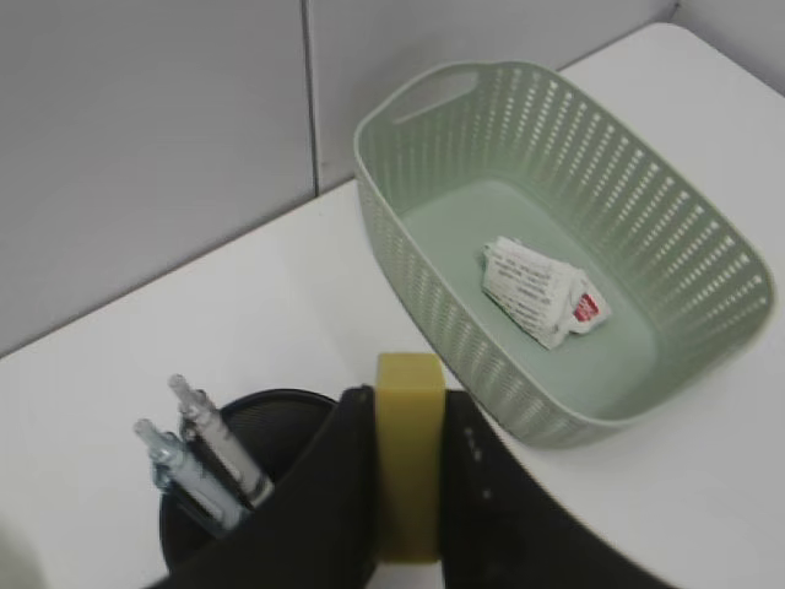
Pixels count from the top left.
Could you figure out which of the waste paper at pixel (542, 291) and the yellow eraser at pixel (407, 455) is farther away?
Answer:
The waste paper is further.
